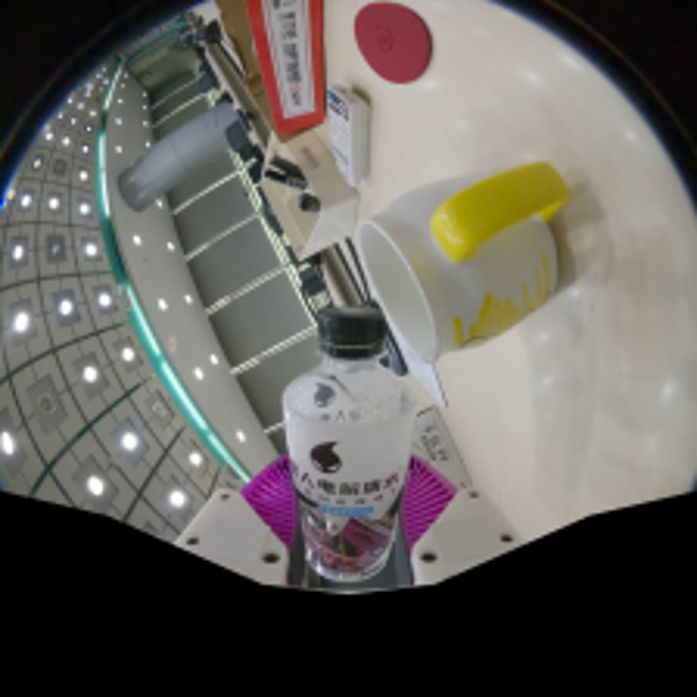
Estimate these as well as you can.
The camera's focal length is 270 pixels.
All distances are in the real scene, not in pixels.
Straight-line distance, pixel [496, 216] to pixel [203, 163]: 5.1 m.
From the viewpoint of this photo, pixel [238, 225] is 5.0 m away.
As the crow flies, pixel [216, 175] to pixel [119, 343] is 4.7 m.
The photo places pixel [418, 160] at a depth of 0.2 m.
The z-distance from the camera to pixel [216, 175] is 4.7 m.
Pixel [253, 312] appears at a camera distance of 5.2 m.
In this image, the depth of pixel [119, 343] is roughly 2.2 m.
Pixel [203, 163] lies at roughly 3.2 m from the camera.
